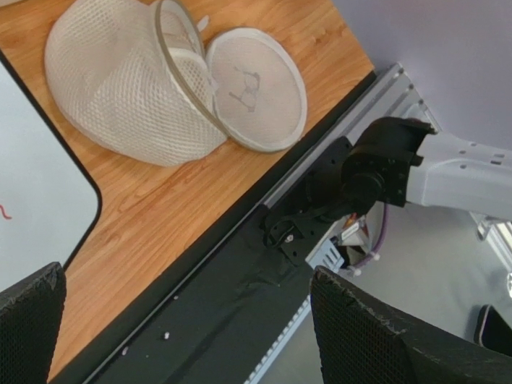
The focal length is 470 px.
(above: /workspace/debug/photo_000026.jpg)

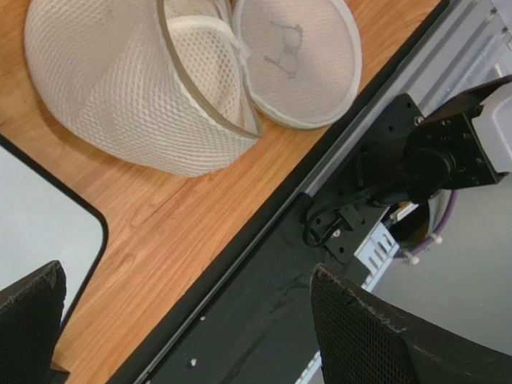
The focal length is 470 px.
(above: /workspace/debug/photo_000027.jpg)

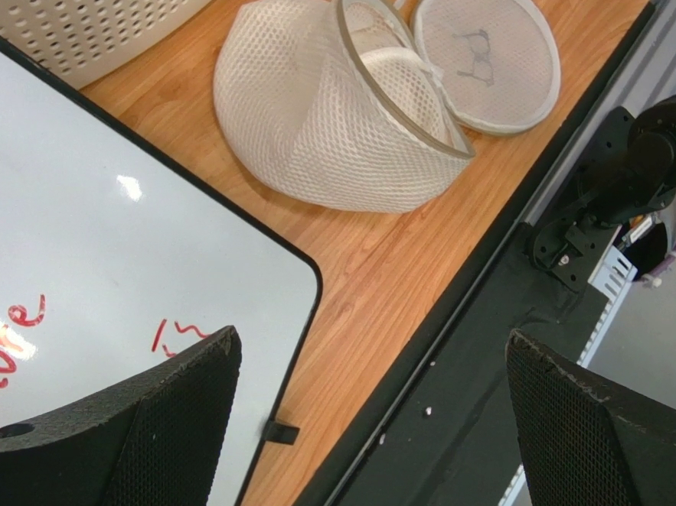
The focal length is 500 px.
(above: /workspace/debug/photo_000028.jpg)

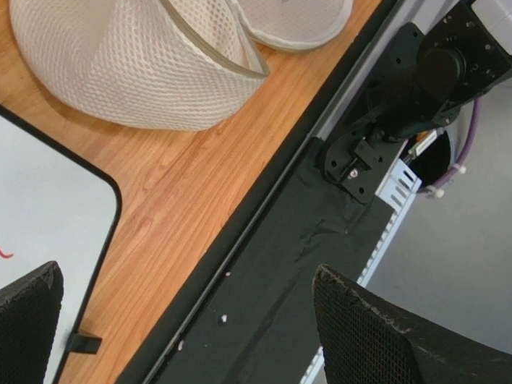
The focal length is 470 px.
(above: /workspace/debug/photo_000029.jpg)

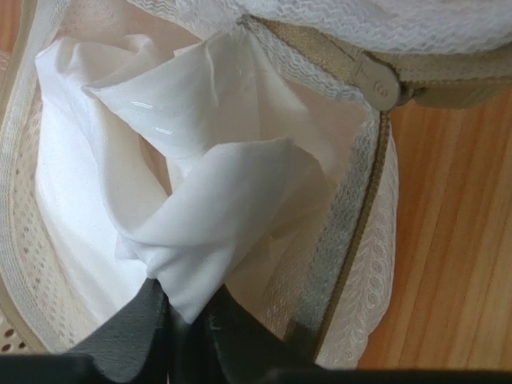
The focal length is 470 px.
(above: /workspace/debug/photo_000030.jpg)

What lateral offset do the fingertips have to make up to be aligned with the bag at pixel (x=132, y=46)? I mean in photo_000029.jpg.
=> 3.6cm to the left
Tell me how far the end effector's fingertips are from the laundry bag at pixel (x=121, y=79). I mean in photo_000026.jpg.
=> Around 28.7cm
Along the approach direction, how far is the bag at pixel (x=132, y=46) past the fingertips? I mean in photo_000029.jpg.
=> Around 18.8cm
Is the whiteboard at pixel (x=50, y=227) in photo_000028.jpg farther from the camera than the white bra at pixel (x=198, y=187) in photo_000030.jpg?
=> Yes
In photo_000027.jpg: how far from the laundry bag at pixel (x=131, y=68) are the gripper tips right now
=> Around 18.9cm
